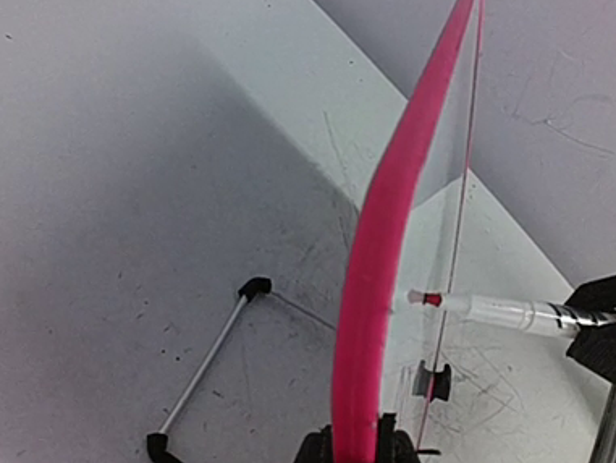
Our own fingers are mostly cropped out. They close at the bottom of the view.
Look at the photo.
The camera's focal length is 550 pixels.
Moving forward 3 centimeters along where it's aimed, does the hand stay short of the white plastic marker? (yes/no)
yes
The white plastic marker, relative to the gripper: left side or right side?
My answer: right.
